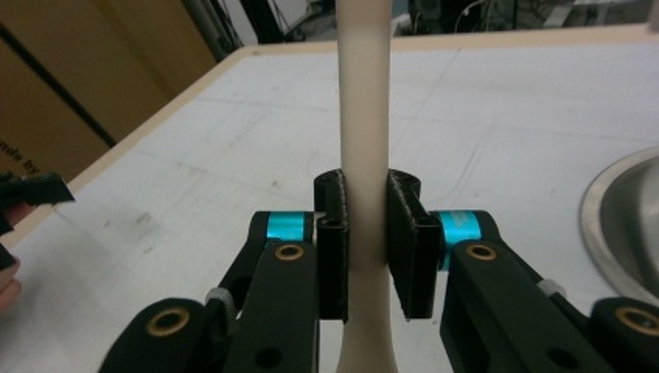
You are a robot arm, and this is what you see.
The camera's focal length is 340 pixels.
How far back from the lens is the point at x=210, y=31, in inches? 79.6 in
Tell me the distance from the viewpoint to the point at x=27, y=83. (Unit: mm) 1500 mm
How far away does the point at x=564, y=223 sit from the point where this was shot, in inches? 8.0 in
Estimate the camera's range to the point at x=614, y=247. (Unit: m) 0.180 m
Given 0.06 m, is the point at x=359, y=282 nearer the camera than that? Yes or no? no
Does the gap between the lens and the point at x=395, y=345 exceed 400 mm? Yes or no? no
